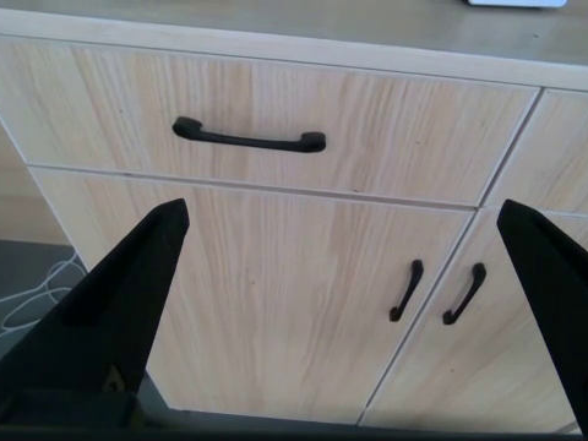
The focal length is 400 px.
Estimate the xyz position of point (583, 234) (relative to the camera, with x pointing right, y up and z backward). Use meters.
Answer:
(0.282, -0.014, -0.388)

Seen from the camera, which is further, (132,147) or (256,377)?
(256,377)

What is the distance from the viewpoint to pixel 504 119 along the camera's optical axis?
29.9 cm

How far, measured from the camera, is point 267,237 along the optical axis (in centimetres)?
43.0

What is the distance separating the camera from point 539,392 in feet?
2.355

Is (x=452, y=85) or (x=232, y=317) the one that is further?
(x=232, y=317)

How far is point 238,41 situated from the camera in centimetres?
27.2

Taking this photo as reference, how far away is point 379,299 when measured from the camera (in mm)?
506

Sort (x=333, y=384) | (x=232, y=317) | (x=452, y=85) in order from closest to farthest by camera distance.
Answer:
1. (x=452, y=85)
2. (x=232, y=317)
3. (x=333, y=384)

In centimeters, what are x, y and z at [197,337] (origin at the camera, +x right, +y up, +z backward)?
(-14.2, -17.7, -63.5)

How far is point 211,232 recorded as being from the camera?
17.05 inches

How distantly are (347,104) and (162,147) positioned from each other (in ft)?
0.511

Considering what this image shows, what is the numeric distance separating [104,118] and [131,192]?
84mm

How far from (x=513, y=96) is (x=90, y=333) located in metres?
0.301

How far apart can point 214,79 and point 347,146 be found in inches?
4.37

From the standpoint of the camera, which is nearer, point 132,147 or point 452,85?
point 452,85

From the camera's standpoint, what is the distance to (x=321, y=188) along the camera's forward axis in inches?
14.53

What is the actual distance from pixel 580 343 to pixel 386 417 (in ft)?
2.975

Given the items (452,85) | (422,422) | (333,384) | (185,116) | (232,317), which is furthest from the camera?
(422,422)

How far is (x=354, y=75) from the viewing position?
0.928 feet

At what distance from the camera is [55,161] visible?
37.7cm

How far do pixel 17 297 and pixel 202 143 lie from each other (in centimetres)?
120.5

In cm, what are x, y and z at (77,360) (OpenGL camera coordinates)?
(-3.8, -2.5, -7.5)
